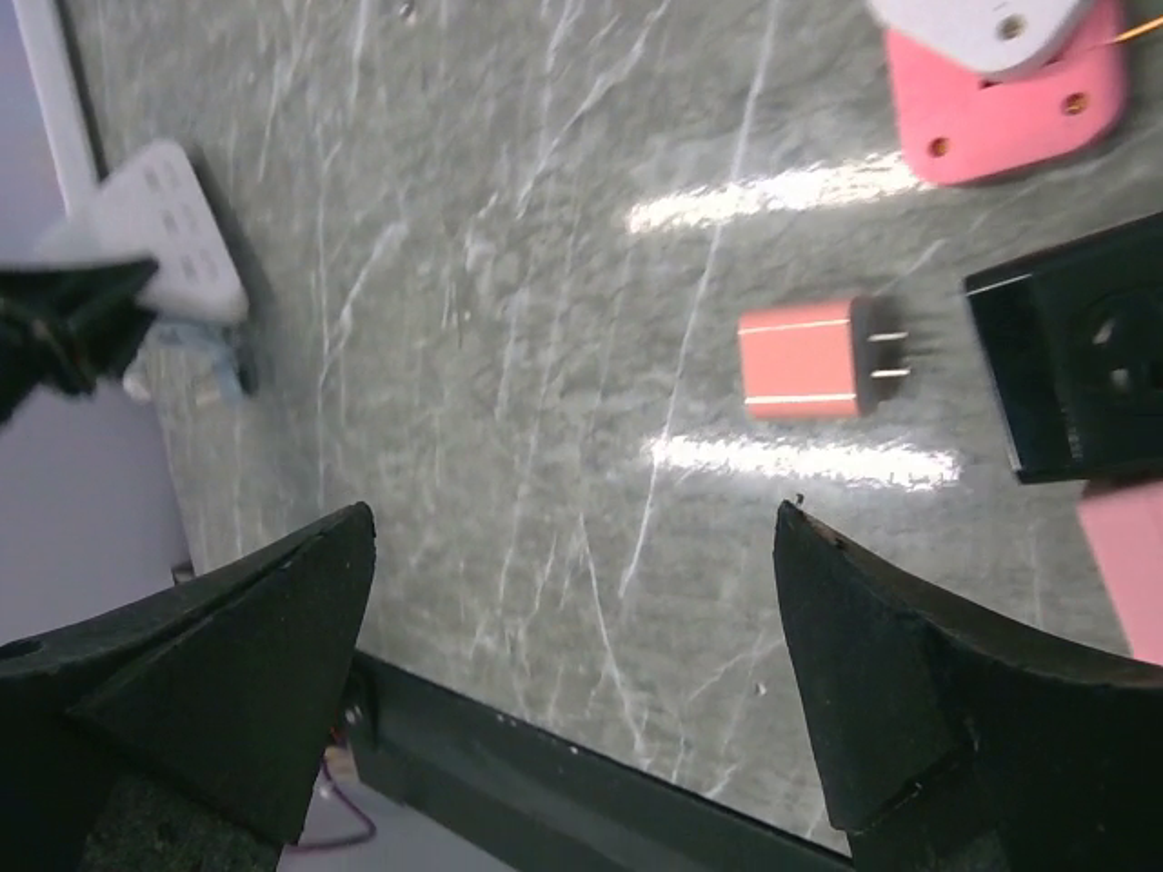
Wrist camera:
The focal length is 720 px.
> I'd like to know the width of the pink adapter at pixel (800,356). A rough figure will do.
40 mm.
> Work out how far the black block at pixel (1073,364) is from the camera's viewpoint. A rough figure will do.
174 mm.
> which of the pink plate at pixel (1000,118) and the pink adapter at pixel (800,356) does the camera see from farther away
The pink adapter.
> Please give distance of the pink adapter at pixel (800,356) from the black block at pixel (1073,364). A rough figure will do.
90 mm.
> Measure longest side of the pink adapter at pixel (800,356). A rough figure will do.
56 mm.
